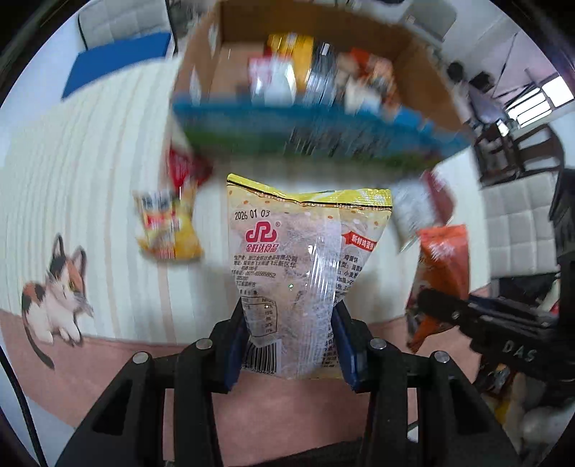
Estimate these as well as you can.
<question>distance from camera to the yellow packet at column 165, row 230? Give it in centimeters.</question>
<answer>23.0</answer>
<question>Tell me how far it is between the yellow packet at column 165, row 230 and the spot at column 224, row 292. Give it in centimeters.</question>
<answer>10.1</answer>
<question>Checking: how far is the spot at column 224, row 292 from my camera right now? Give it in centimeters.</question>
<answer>23.6</answer>
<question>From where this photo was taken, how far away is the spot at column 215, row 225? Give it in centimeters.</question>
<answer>24.1</answer>
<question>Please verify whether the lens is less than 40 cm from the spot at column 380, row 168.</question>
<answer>Yes</answer>
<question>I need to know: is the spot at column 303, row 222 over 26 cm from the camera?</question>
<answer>No</answer>
